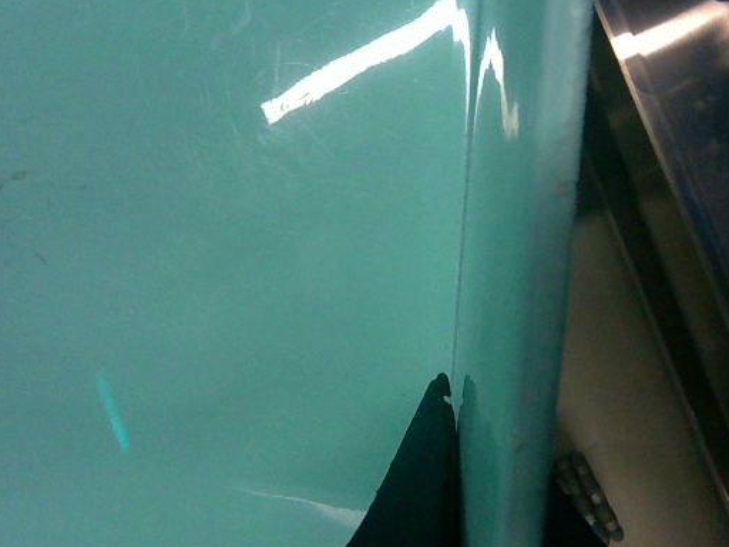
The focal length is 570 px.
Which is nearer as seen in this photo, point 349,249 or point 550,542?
point 550,542

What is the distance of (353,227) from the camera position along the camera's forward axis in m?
0.144

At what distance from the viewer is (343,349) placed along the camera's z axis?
0.148 meters

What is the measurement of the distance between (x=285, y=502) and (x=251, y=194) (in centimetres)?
8.3

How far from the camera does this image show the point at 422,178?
0.139 m

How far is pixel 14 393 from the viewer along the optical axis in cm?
17.2

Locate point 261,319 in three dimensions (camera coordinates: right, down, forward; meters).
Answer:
(-0.027, 0.012, 0.153)

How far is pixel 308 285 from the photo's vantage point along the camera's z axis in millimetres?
149

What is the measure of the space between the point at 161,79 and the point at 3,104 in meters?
0.048

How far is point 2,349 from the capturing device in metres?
0.173

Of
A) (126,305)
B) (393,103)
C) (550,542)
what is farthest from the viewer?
(126,305)

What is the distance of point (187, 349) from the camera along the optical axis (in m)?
0.159

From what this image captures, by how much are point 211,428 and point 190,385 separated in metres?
0.013

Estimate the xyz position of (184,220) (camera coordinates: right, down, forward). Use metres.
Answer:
(-0.048, -0.014, 0.155)

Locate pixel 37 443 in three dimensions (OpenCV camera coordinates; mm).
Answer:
(-95, 49, 171)

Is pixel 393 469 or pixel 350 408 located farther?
pixel 350 408

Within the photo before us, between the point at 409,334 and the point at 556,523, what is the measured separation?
79 millimetres

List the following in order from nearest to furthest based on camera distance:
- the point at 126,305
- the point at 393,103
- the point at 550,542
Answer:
the point at 550,542 → the point at 393,103 → the point at 126,305

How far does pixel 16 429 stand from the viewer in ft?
0.566

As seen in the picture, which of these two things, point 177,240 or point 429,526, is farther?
point 177,240

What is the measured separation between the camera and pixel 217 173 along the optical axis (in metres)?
0.151

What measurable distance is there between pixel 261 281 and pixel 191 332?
0.082 ft

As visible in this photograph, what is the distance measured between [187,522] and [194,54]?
0.128 m
